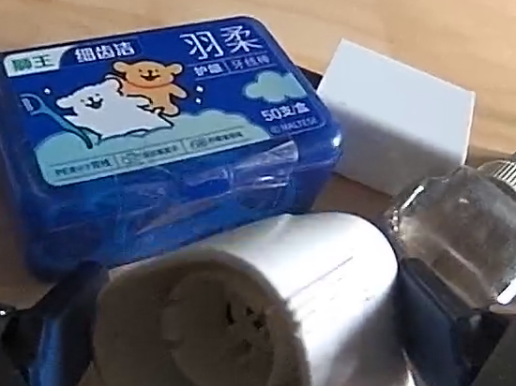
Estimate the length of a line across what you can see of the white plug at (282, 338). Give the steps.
True span: about 5.5 cm
Endpoints: (97, 309), (404, 358)
Span in pixels = sqrt((404 - 97)^2 + (358 - 309)^2) = 311 px
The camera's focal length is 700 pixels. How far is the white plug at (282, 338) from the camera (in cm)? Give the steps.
Distance = focal length * true span / span in pixels = 700 * 5.5 / 311 = 12.4 cm
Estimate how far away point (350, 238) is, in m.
0.125
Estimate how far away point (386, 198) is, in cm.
19.8
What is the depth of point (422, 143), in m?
0.192
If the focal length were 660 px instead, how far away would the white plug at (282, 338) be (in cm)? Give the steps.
Distance = focal length * true span / span in pixels = 660 * 5.5 / 311 = 11.7 cm
